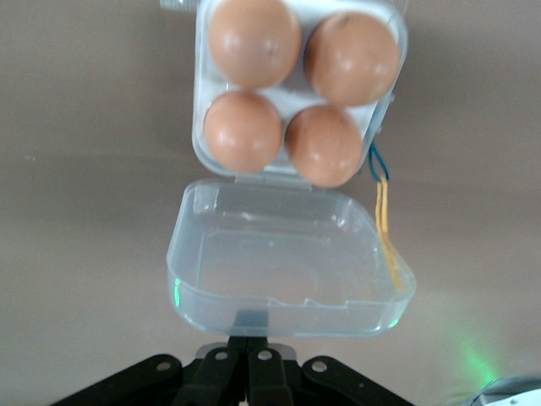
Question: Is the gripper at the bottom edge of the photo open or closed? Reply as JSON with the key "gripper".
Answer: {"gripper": "open"}

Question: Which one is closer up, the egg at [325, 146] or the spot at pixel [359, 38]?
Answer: The spot at pixel [359, 38].

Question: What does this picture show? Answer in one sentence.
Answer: Four brown eggs sit in an open plastic container with a clear lid, on a plain grey-brown surface, with a black gripper at the bottom edge.

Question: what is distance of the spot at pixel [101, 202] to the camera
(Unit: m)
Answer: Around 0.245 meters.

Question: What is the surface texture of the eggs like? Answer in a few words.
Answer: Smooth and slightly shiny

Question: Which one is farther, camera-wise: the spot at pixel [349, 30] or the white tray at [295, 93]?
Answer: The white tray at [295, 93].

